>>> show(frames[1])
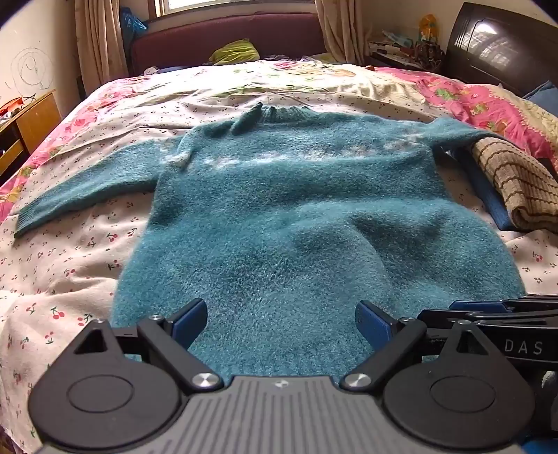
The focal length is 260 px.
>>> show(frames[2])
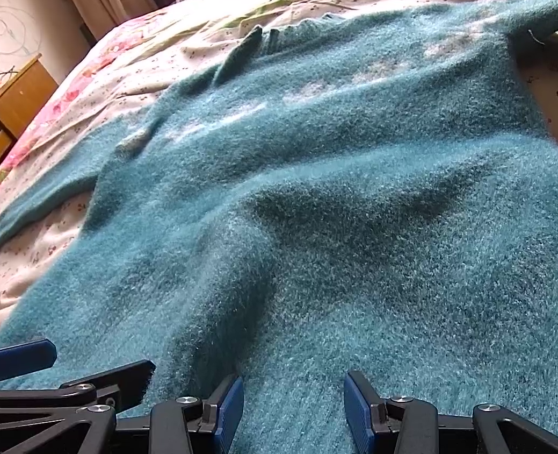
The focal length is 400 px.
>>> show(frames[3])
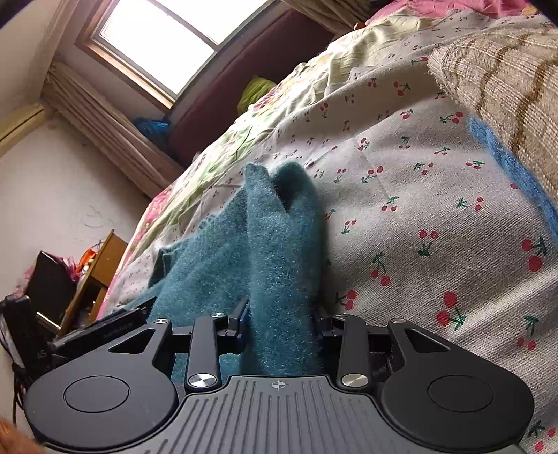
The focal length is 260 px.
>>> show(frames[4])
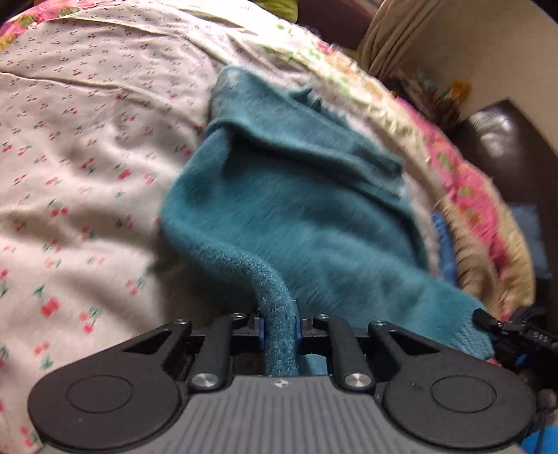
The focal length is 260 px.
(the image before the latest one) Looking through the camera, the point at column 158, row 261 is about 36.3 cm away.
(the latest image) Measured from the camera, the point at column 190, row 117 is 28.2 cm away.
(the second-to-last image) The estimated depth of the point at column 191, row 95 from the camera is 191.6 cm.
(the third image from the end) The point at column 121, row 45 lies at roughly 115.5 cm from the camera.
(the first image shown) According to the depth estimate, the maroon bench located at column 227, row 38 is 158.6 cm from the camera.
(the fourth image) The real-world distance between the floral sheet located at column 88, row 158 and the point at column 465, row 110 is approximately 208.1 cm.
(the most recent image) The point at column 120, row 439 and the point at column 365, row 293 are 25.3 cm apart.
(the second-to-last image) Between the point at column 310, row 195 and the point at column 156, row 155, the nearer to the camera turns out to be the point at column 310, row 195.
